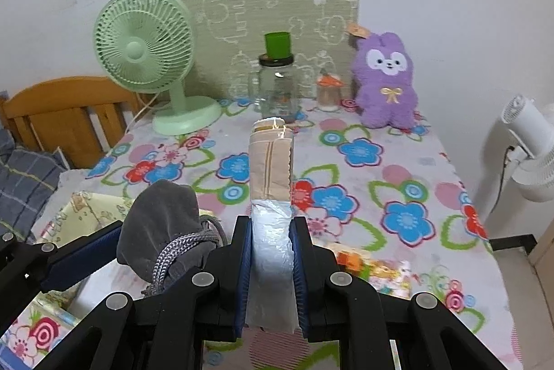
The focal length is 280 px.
- Tell me the width of the beige roll near 271,171 in the real world.
- About 0.7 inches
- Let me know the depth of the beige roll near 271,171.
- About 4.5 inches
